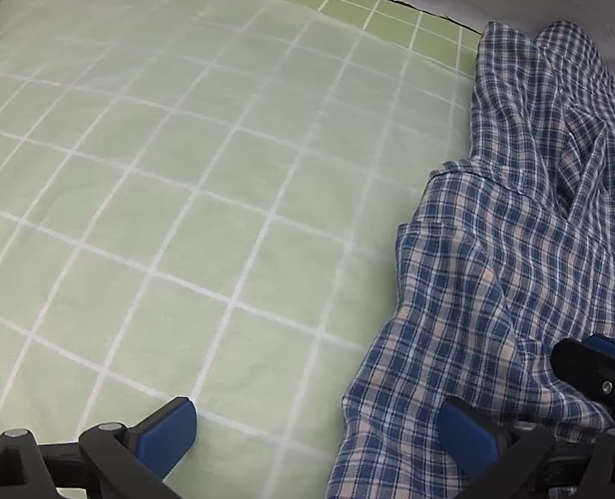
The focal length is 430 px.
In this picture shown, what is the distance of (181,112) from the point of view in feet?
0.739

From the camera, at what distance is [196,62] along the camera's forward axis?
0.250 meters

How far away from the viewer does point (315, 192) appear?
0.694 feet

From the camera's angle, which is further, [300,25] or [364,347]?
[300,25]

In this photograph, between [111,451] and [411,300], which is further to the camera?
[411,300]

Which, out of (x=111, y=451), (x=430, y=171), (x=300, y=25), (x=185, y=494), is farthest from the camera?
(x=300, y=25)

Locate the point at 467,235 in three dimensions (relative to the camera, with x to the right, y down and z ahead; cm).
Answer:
(6.8, -0.7, 17.5)

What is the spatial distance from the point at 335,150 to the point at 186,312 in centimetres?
11.6

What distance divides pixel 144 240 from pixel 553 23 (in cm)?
39.1

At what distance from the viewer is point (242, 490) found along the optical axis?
0.140 m

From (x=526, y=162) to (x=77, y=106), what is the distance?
0.257m

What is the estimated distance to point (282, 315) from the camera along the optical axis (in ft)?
0.582

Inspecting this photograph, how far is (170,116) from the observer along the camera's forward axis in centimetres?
22.3

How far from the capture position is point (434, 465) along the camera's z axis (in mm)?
142

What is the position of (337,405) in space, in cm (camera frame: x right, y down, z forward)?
(1.2, 6.1, 16.2)

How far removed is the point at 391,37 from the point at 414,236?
199 mm

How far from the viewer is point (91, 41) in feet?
0.823

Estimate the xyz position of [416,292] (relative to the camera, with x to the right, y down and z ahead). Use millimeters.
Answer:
(45, 17, 173)

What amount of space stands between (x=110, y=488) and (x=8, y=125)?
23.2 cm

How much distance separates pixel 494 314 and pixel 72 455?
5.94 inches

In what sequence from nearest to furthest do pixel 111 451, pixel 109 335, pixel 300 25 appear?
pixel 111 451 → pixel 109 335 → pixel 300 25

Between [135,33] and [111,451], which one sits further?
[135,33]

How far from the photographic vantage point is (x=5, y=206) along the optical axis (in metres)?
0.181
